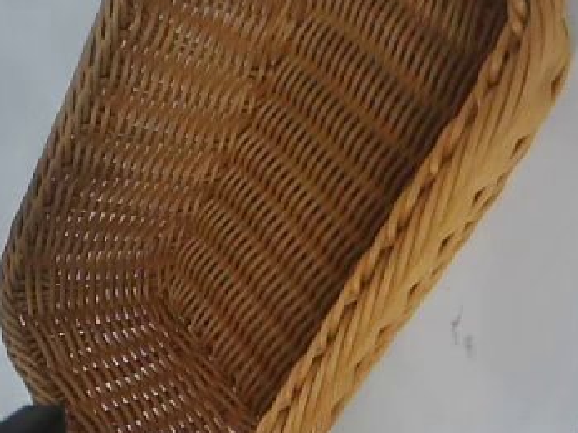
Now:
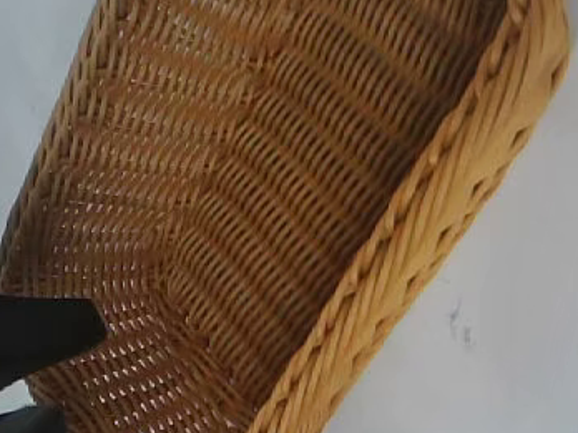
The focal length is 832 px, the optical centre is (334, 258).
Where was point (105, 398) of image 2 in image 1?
[108, 407]
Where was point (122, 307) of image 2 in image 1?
[124, 315]
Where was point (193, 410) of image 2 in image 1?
[196, 418]
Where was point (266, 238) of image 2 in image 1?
[268, 246]
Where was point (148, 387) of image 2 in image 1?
[151, 395]
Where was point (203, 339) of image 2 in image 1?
[205, 347]
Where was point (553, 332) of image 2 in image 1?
[555, 339]
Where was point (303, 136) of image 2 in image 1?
[304, 145]
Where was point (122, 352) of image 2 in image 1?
[124, 360]
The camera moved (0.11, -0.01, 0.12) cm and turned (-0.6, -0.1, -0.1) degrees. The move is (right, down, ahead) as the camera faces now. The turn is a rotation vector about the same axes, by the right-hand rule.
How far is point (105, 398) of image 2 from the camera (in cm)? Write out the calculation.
In image 1: (108, 407)
Lens distortion: small
With the camera's turn undone = (108, 407) rotated by (0.6, 0.1, 0.1) degrees = (110, 398)
Parallax in x = 110 − 105 = 5 px, too small to triangulate
Depth by eye ≈ 36.6 cm
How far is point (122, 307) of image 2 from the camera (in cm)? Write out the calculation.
In image 1: (124, 315)
Lens distortion: small
With the camera's turn undone = (124, 315) rotated by (0.6, 0.1, 0.1) degrees = (126, 306)
Parallax in x = 126 − 122 = 4 px, too small to triangulate
Depth by eye ≈ 40.3 cm
